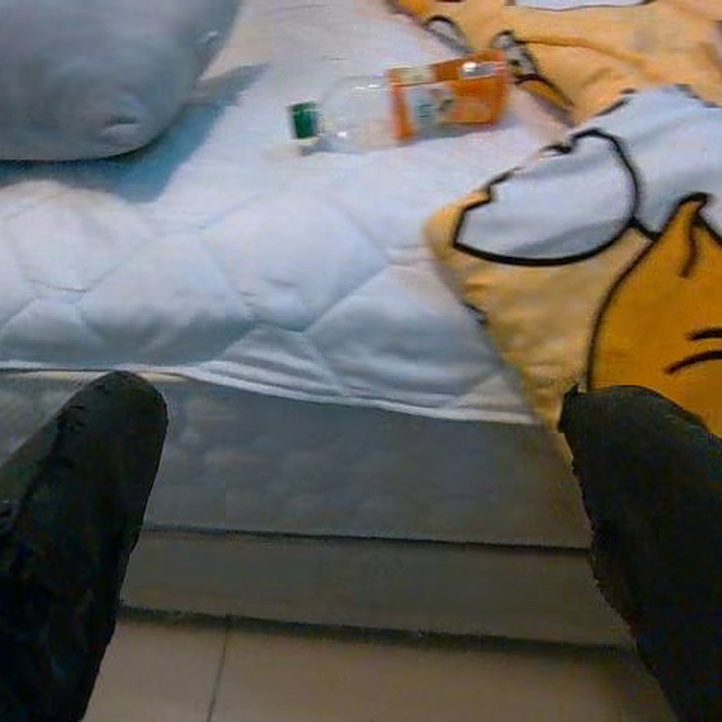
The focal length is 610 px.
Question: What are the coordinates, in cm, of the bottle in a camera-centered frame with axes x right, y down, z forward?
Answer: (4.1, -19.5, 49.1)

